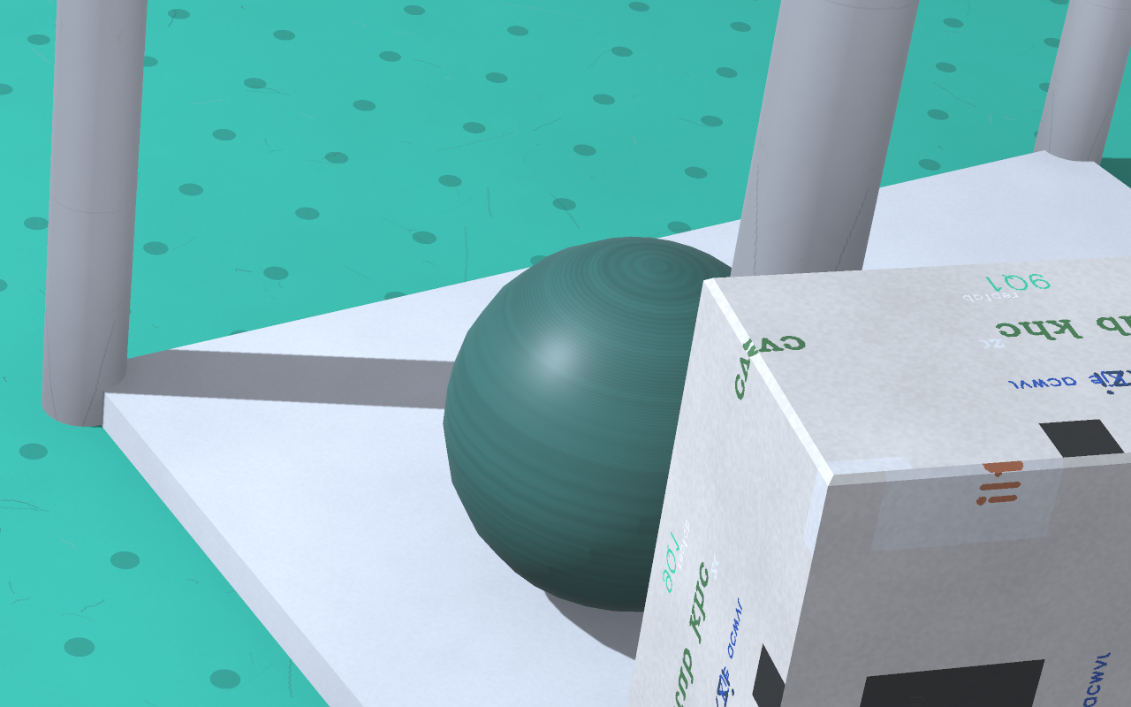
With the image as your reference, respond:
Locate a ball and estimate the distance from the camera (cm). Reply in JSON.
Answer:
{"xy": [577, 414], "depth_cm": 50.3}

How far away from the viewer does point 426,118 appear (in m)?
0.706

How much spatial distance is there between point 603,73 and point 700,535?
0.398 meters

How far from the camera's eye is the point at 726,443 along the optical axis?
1.110 feet

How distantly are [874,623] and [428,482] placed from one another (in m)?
0.253

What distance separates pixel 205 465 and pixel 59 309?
0.041 m

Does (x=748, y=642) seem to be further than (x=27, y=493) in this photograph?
No

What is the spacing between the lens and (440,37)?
29.19 inches

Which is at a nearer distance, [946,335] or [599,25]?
[946,335]

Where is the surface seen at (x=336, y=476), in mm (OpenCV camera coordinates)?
(-43, 23, 568)

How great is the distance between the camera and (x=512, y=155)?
2.284 feet

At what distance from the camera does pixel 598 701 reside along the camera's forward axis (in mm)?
522

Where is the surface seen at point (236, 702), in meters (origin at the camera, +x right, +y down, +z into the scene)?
(-0.057, 0.061, 0.522)

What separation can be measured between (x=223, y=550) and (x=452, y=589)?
0.141 feet

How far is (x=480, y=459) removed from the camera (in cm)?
51.5

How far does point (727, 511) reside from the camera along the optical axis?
0.339m

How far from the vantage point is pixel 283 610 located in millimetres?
532

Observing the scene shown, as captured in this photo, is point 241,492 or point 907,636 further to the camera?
point 241,492
